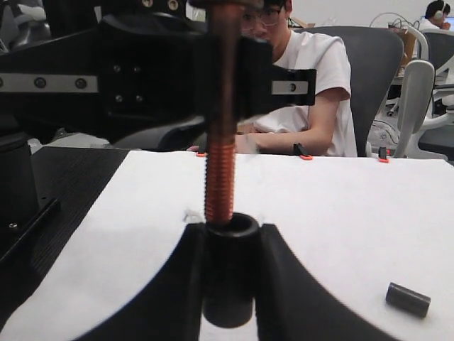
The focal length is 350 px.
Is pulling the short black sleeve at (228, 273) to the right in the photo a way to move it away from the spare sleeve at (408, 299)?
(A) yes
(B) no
(B) no
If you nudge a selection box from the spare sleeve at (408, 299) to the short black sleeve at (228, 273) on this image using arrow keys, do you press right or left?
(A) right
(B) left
(B) left
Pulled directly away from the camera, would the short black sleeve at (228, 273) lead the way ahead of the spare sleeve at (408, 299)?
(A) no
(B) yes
(A) no
